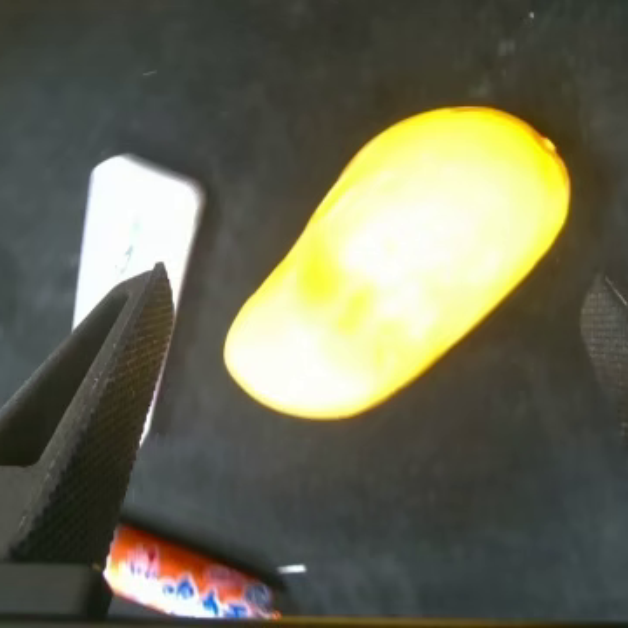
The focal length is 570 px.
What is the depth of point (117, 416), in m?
0.10
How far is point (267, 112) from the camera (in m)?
0.18
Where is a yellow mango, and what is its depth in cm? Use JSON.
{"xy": [391, 260], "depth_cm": 14.8}
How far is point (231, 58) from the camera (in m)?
0.17
